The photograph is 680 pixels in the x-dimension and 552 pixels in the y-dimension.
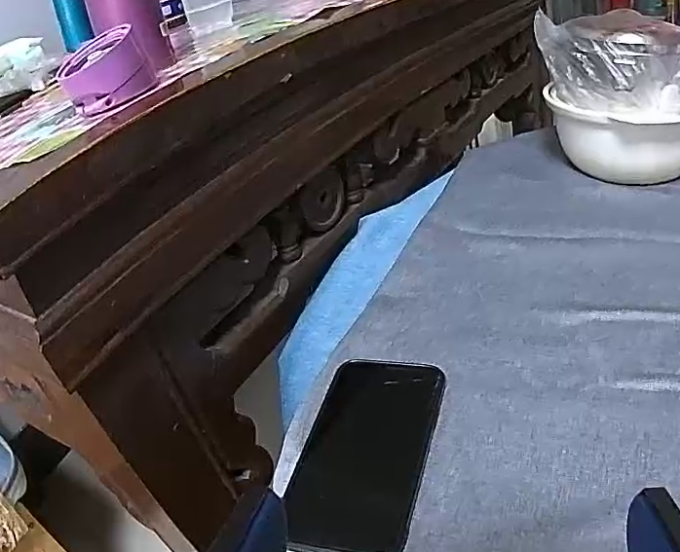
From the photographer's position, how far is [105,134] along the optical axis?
32.0 centimetres

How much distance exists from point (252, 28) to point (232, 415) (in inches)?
14.45

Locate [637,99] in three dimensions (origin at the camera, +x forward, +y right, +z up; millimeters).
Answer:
(477, 260, 167)

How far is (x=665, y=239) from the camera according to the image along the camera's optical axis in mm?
446

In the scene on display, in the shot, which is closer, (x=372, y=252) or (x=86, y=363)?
(x=86, y=363)

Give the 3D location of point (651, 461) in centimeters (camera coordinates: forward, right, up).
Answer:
(27.8, 16.5, -9.9)

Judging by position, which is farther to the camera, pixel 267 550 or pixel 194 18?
pixel 194 18

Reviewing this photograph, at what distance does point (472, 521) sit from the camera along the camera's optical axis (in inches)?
11.12

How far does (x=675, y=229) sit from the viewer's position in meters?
0.454

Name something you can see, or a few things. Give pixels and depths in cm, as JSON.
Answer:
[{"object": "black phone", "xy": [367, 459], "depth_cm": 33.0}, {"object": "bench", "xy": [648, 298], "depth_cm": 39.0}]

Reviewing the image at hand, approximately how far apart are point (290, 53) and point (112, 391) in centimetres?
27.5

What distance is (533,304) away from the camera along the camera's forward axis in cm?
41.7

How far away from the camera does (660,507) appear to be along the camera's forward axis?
0.294 feet

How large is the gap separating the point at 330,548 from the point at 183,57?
0.436 metres

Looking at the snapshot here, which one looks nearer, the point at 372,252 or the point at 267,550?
the point at 267,550

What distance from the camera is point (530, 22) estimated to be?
0.901m

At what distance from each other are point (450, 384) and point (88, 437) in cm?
25.2

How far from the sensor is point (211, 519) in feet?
1.406
